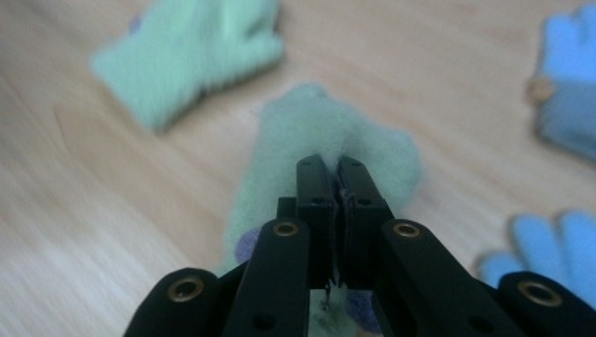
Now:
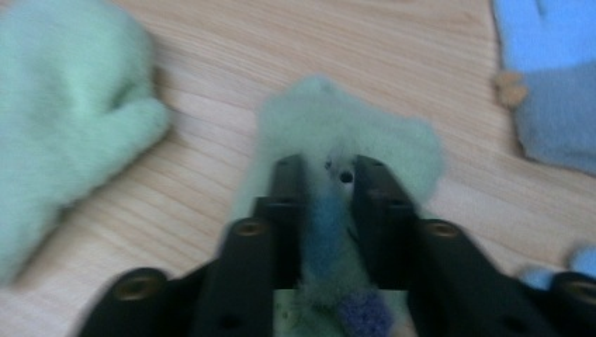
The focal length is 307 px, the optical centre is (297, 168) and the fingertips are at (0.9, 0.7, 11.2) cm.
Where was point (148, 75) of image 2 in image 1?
[274, 17]
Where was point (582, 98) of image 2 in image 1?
out of view
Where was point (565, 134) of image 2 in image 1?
[575, 121]
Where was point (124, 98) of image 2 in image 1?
[256, 29]
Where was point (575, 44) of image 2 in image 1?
out of view
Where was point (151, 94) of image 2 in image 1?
[273, 31]
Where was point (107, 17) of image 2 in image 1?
out of view
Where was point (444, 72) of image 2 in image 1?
[491, 67]
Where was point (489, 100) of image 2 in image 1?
[522, 95]
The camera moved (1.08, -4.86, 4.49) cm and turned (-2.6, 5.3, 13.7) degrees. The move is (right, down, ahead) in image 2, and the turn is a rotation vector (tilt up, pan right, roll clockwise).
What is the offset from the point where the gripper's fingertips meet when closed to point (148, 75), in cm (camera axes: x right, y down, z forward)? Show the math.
Same point in image 1: (274, 17)
Lens distortion: small
Without the rotation = (274, 17) rotated by (2.6, -5.3, -13.7) degrees = (206, 10)
Parallax in y = 10 − 75 = -65 px
Pixels from centre = 10 − 168 = -158 px
Depth = (focal length × move down − pixels from centre × move ahead) / parallax = (307 × (-4.86) − (-158) × 4.49) / (-65) = (-1492.02 − (-709.42)) / (-65) = -782.6 / (-65) = 12.0 cm
Right of the camera = (x − centre x) × depth / focal length = (148 − 297) × 12.0 / 307 = -5.8 cm
Down from the camera = (y − centre y) × depth / focal length = (75 − 168) × 12.0 / 307 = -3.6 cm
Offset = (right, down, depth) − fingertips = (-5.8, -3.6, 12.0) − (0.9, 0.7, 11.2) = (-6.7, -4.3, 0.8) cm
If I closed now, would that point be between the fingertips? no
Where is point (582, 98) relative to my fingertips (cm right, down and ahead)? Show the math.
Same point in image 1: out of view, so can't triangulate
Estimated depth ≈ 12.9 cm
Right of the camera = (x − centre x) × depth / focal length = (582 − 297) × 12.9 / 307 = 12.0 cm
Down from the camera = (y − centre y) × depth / focal length = (98 − 168) × 12.9 / 307 = -2.9 cm
Offset = (right, down, depth) − fingertips = (12.0, -2.9, 12.9) − (0.9, 0.7, 11.2) = (11.1, -3.6, 1.7) cm
If I closed now, would that point be between the fingertips? no
